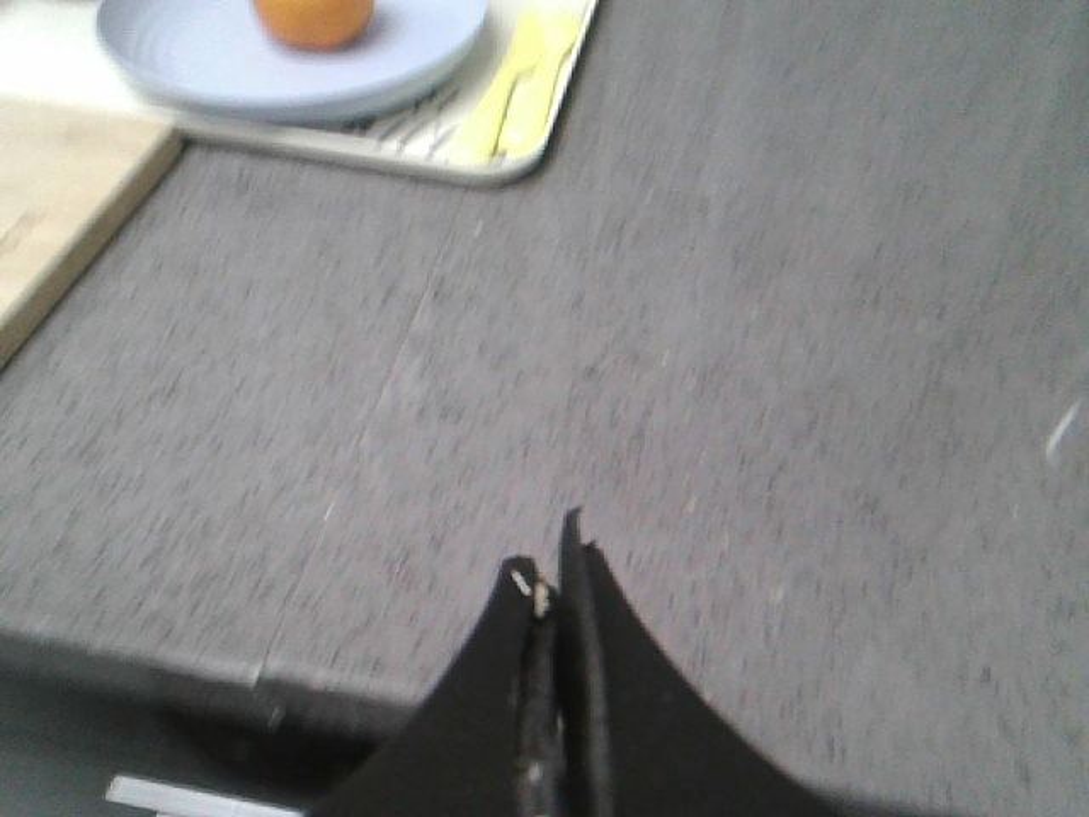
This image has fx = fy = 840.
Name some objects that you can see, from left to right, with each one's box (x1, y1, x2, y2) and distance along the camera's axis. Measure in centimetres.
- wooden cutting board: [0, 97, 182, 368], 40.8 cm
- white tray: [0, 0, 597, 184], 51.1 cm
- light blue plate: [97, 0, 488, 123], 51.3 cm
- yellow knife: [451, 12, 543, 163], 45.4 cm

